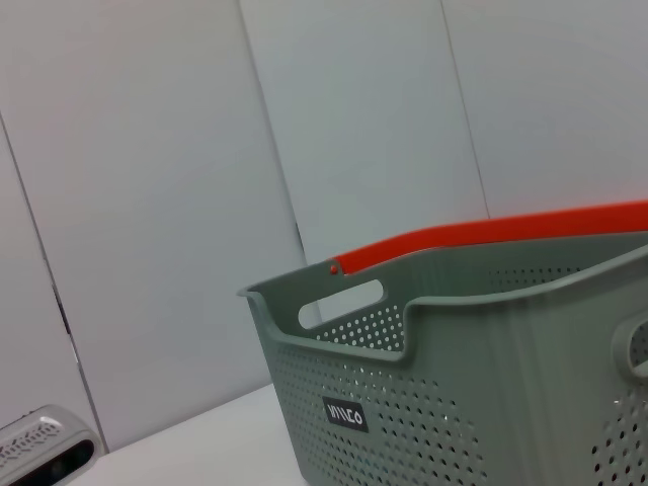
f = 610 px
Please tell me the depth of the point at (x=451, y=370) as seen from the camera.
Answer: The point at (x=451, y=370) appears at a camera distance of 343 mm.
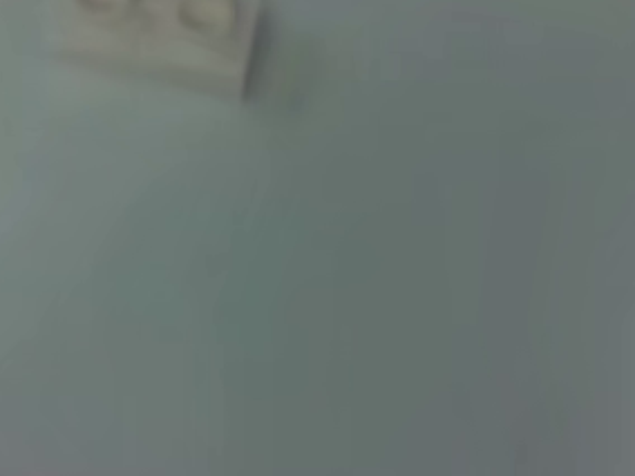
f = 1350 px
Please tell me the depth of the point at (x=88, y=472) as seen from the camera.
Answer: The point at (x=88, y=472) appears at a camera distance of 204 mm.
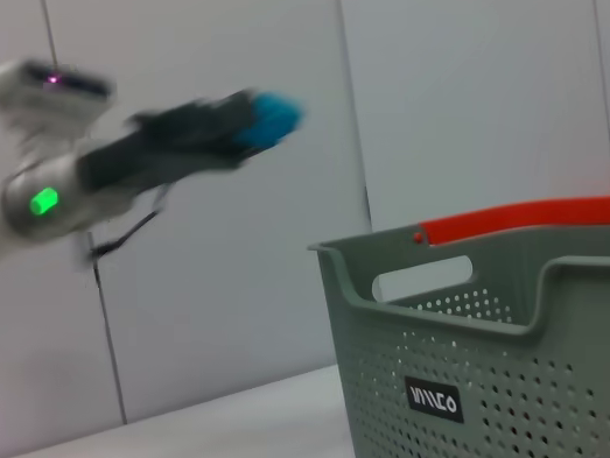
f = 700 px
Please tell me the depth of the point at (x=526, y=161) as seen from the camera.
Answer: The point at (x=526, y=161) appears at a camera distance of 699 mm.
